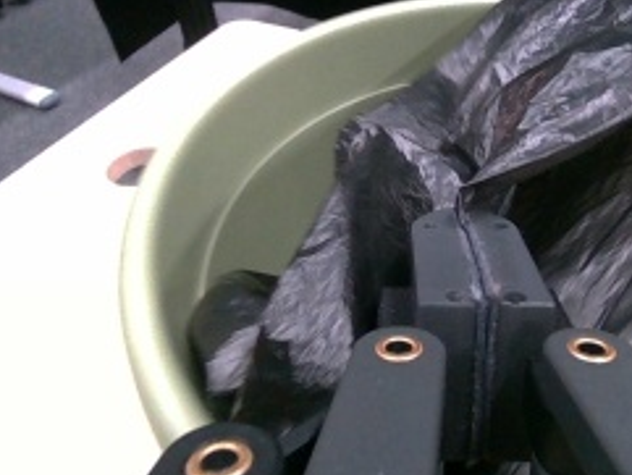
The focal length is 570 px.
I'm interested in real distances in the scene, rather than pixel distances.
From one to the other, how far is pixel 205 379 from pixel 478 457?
0.162ft

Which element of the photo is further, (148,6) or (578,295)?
(148,6)

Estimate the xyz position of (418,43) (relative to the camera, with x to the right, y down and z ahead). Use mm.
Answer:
(40, -76, 217)

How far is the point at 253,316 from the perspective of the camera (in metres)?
0.113

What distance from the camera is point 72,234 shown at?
43.9 centimetres

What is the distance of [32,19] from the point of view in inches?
90.03

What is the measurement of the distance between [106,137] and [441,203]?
1.519ft

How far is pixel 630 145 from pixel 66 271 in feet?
1.263

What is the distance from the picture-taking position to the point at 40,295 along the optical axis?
1.322ft

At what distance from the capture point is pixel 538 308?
0.075 meters

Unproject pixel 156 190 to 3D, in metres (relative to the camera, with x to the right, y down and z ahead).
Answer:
(-0.039, -0.012, 0.152)

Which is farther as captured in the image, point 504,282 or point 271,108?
point 271,108

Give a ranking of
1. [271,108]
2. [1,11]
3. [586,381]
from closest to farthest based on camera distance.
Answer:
[586,381] < [271,108] < [1,11]

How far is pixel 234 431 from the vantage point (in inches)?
2.52

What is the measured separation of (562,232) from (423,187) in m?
0.029

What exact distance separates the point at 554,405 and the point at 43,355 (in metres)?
0.361

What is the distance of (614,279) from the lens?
0.313ft

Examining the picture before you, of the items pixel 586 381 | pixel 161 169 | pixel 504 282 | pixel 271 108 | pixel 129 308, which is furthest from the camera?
pixel 271 108

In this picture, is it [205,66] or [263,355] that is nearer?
[263,355]

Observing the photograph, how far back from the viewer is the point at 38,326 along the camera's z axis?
38.5 cm

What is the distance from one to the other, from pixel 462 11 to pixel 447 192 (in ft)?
0.424

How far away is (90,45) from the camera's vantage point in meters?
2.092

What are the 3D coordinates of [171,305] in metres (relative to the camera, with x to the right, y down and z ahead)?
(-0.029, 0.014, 0.124)
